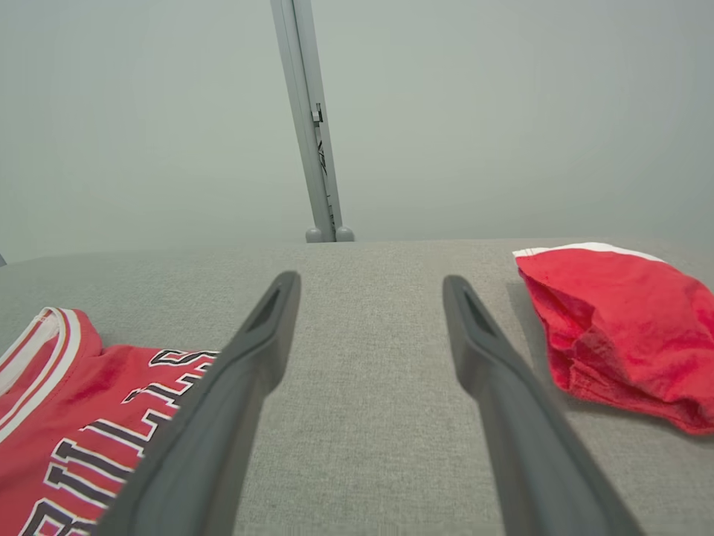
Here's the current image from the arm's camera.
Q: How far is the spot at pixel (71, 208) from me, looking through this camera, in m?
A: 0.937
Q: What's the range from the camera to the spot at pixel (237, 391), in m?
A: 0.071
Q: What depth would a depth sensor at the camera report for the spot at pixel (115, 133), in m?
A: 0.802
Q: From where this photo was taken, how far away is the spot at pixel (621, 330), in m?
A: 0.232
Q: Work out how far the spot at pixel (617, 278) is from the camera's viewpoint. Measure in m.
A: 0.277
Q: Judge whether the spot at pixel (466, 48) lies more than 1.4 m away from the camera. True or false?
A: False
